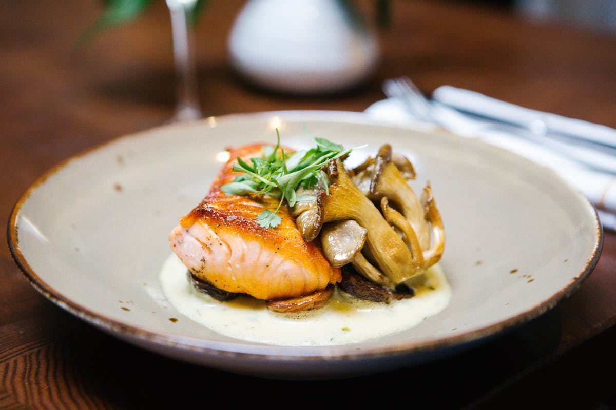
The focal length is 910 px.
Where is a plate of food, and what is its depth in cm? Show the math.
Position in the image: (301, 244)
Opposite edges: (12, 240), (598, 248)
Size in pixels = sqrt((598 - 12)^2 + (248 - 240)^2) = 586 px
Actual size ≈ 26.1 cm
Depth = focal length * actual size / size in pixels = 910 * 26.1 / 586 = 40.5 cm
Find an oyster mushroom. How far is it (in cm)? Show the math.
Position in the image: (369, 220)
Opposite edges: (328, 165), (408, 278)
Size in pixels = sqrt((408 - 328)^2 + (278 - 165)^2) = 138 px
Actual size ≈ 6.1 cm
Depth = focal length * actual size / size in pixels = 910 * 6.1 / 138 = 40.2 cm
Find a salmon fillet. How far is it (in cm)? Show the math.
Position in the image: (249, 243)
Opposite edges: (192, 210), (324, 287)
Size in pixels = sqrt((324 - 192)^2 + (287 - 210)^2) = 153 px
Actual size ≈ 6.6 cm
Depth = focal length * actual size / size in pixels = 910 * 6.6 / 153 = 39.3 cm
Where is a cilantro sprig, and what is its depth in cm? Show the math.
Position in the image: (283, 174)
Opposite edges: (225, 192), (351, 148)
Size in pixels = sqrt((351 - 225)^2 + (192 - 148)^2) = 133 px
Actual size ≈ 6.0 cm
Depth = focal length * actual size / size in pixels = 910 * 6.0 / 133 = 41.1 cm
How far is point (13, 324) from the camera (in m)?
0.386
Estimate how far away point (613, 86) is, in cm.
70.7
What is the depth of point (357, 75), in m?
0.674
